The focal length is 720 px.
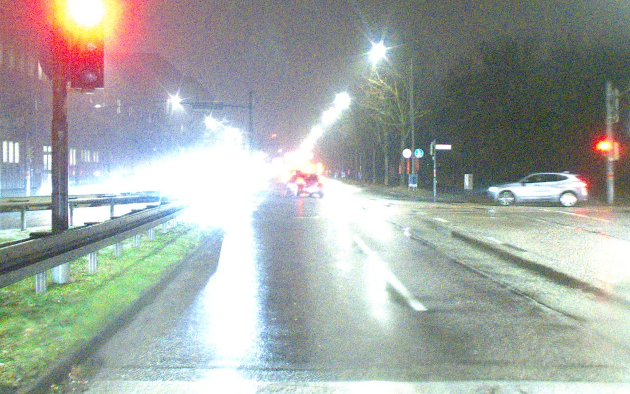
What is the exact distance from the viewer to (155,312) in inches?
317

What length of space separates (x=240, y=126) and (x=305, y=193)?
5.37m

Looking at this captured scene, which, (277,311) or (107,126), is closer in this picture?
(277,311)

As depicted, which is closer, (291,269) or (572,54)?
(291,269)

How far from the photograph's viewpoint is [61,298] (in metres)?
7.39

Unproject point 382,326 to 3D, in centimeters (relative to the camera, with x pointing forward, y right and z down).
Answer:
(750, 70, 128)

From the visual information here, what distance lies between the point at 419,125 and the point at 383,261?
41185 millimetres

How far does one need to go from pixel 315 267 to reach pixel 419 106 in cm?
4557

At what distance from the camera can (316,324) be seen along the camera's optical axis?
298 inches

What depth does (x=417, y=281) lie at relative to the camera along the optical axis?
34.5ft

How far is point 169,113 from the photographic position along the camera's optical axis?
4543 cm

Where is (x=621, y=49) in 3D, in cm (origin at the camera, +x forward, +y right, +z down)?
(2597, 1116, -512)

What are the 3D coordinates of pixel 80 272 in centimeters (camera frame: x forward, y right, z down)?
(937, -306, 94)

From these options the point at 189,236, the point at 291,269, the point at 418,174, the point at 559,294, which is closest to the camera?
the point at 559,294

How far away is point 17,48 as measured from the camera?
203 ft

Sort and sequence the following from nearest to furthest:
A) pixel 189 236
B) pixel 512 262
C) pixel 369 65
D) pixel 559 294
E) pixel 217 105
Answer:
pixel 559 294, pixel 512 262, pixel 189 236, pixel 217 105, pixel 369 65

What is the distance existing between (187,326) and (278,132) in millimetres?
34973

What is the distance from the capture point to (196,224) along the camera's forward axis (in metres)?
17.2

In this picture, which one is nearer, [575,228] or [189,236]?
[189,236]

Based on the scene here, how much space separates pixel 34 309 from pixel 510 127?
61777 millimetres

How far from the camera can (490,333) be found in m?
7.27

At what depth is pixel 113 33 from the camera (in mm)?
8611

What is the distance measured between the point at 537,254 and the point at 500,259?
1062mm
